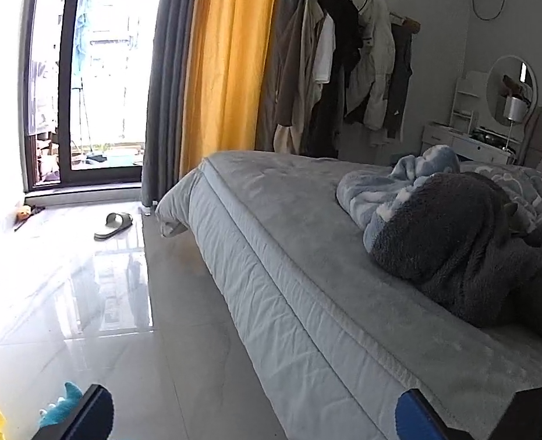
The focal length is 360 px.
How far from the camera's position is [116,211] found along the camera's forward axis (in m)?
1.638

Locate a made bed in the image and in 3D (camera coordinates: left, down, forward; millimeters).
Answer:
[313, 276], at (-62, 81, 513)

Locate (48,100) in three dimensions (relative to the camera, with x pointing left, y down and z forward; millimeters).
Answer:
(1270, -772, 1738)

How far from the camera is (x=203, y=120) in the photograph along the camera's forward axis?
1.812 m

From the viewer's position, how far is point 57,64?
1.679m

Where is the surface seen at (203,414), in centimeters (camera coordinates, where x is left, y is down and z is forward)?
(15.1, 43.1, 70.7)

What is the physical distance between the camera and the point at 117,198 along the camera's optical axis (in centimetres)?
193.8

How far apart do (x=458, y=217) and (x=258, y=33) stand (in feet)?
5.553

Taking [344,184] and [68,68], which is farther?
[68,68]

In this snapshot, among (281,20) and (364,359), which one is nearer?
(364,359)

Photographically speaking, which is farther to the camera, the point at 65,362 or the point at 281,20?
the point at 281,20

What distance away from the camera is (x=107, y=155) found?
6.770ft

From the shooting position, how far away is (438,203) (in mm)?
438

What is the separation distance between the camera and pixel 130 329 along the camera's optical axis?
0.944 metres

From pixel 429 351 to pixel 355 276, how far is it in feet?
0.545

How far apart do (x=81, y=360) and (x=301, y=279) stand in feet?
2.180

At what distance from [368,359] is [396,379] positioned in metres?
0.047

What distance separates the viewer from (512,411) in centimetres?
13.9
